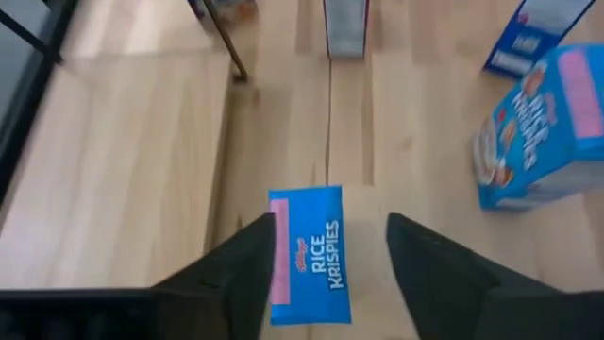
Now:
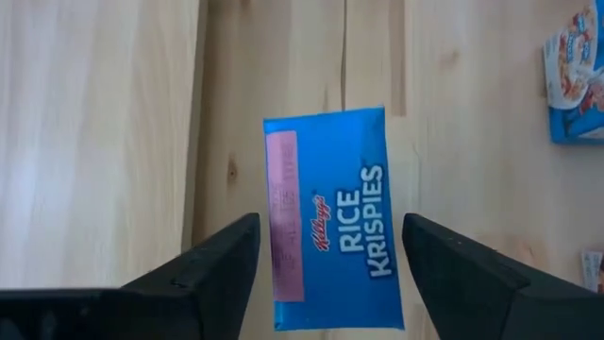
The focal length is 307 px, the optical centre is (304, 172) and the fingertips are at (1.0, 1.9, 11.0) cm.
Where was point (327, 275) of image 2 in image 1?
[304, 287]
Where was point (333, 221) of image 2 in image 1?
[308, 253]
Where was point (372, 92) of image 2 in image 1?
[349, 167]
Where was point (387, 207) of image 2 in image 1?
[341, 246]
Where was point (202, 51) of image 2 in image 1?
[224, 135]
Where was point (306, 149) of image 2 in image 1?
[294, 210]
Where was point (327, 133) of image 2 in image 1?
[307, 201]
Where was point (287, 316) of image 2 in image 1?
[278, 314]
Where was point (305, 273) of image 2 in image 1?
[290, 285]
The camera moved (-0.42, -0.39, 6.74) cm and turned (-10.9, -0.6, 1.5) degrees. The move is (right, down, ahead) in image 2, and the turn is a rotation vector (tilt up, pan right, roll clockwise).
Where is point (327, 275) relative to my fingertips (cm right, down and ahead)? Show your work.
Match in image 1: (304, 287)
Lens distortion: small
Without the rotation = (304, 287) rotated by (10.9, 0.6, -1.5) degrees = (309, 224)
Shift in y = 224 - 275 = -51 px
Pixels from centre = 224 - 172 = 52 px
Depth = (focal length * move down - pixels from centre * move ahead) / shift = (307 * (-0.39) - 52 * 6.74) / (-51) = (-119.73 - 350.48) / (-51) = -470.21 / (-51) = 9.2 cm
Right of the camera = (x - centre x) * depth / focal length = (327 - 304) * 9.2 / 307 = 0.7 cm
Down from the camera = (y - centre y) * depth / focal length = (275 - 172) * 9.2 / 307 = 3.1 cm
Offset = (right, down, depth) - fingertips = (0.7, 3.1, 9.2) - (1.0, 1.9, 11.0) = (-0.3, 1.2, -1.8) cm
Between the fingers? yes
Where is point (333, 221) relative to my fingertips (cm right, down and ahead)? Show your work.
Match in image 1: (308, 253)
Lens distortion: small
Without the rotation = (308, 253) rotated by (10.9, 0.6, -1.5) degrees = (312, 193)
Shift in y = 193 - 221 = -28 px
Pixels from centre = 193 - 172 = 21 px
Depth = (focal length * move down - pixels from centre * move ahead) / shift = (307 * (-0.39) - 21 * 6.74) / (-28) = (-119.73 - 141.54) / (-28) = -261.27 / (-28) = 9.3 cm
Right of the camera = (x - centre x) * depth / focal length = (333 - 304) * 9.3 / 307 = 0.9 cm
Down from the camera = (y - centre y) * depth / focal length = (221 - 172) * 9.3 / 307 = 1.5 cm
Offset = (right, down, depth) - fingertips = (0.9, 1.5, 9.3) - (1.0, 1.9, 11.0) = (-0.1, -0.4, -1.7) cm
Between the fingers? yes
